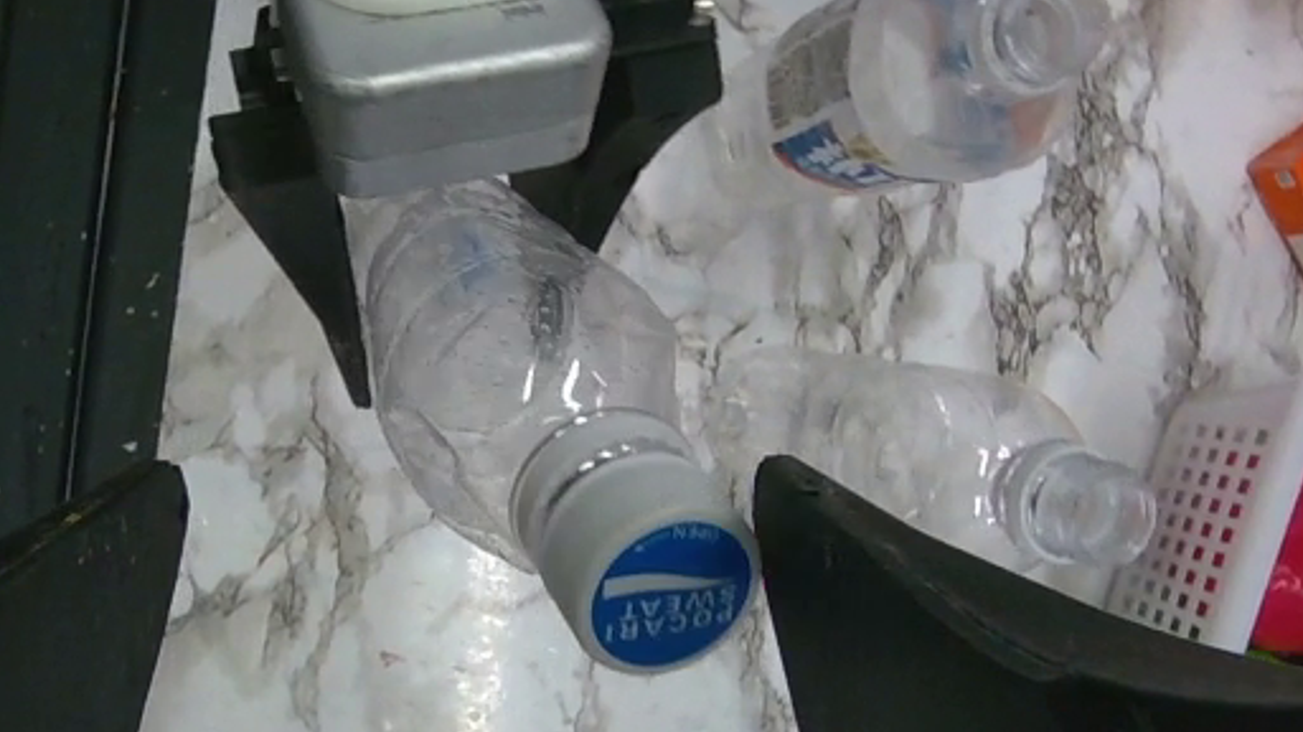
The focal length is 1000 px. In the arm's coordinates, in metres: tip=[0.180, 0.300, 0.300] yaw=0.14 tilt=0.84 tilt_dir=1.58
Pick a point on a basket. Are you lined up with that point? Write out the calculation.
Basket: pixel (1235, 448)
Going straight down, the gripper lands at: (446, 455)
Error right in the picture ≈ 0.345 m
Error up in the picture ≈ -0.032 m
Picture right, in the arm's axes = (cos(yaw), sin(yaw)) = (cos(0.14), sin(0.14)) = (0.990, 0.140)
Picture up, in the arm's axes = (-sin(yaw), cos(yaw)) = (-0.140, 0.990)
Move = error right · picture right + error up · picture up = 0.345 · (0.990, 0.140) + (-0.032) · (-0.140, 0.990) = (0.346, 0.017) m
New position = tip + move = (0.180, 0.300) + (0.346, 0.017) = (0.526, 0.317) m
Distance to move = √(0.346² + 0.017²) = 0.346 m
Lined up (within 0.02 m)? 0.346 ≥ 0.02, so no
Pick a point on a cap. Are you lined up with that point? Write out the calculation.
Cap: pixel (636, 542)
Going straight down, the gripper lands at: (446, 455)
Error right in the picture ≈ 0.022 m
Error up in the picture ≈ -0.005 m
Picture right, in the arm's axes = (cos(yaw), sin(yaw)) = (cos(0.14), sin(0.14)) = (0.990, 0.140)
Picture up, in the arm's axes = (-sin(yaw), cos(yaw)) = (-0.140, 0.990)
Move = error right · picture right + error up · picture up = 0.022 · (0.990, 0.140) + (-0.005) · (-0.140, 0.990) = (0.022, -0.002) m
New position = tip + move = (0.180, 0.300) + (0.022, -0.002) = (0.202, 0.298) m
Distance to move = √(0.022² + (-0.002)²) = 0.022 m
Lined up (within 0.02 m)? 0.022 ≥ 0.02, so no
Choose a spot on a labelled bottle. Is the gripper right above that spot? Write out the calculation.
Labelled bottle: pixel (941, 72)
Going straight down, the gripper lands at: (446, 455)
Error right in the picture ≈ 0.145 m
Error up in the picture ≈ 0.092 m
Picture right, in the arm's axes = (cos(yaw), sin(yaw)) = (cos(0.14), sin(0.14)) = (0.990, 0.140)
Picture up, in the arm's axes = (-sin(yaw), cos(yaw)) = (-0.140, 0.990)
Move = error right · picture right + error up · picture up = 0.145 · (0.990, 0.140) + 0.092 · (-0.140, 0.990) = (0.131, 0.111) m
New position = tip + move = (0.180, 0.300) + (0.131, 0.111) = (0.311, 0.411) m
Distance to move = √(0.131² + 0.111²) = 0.172 m
Lined up (within 0.02 m)? 0.172 ≥ 0.02, so no
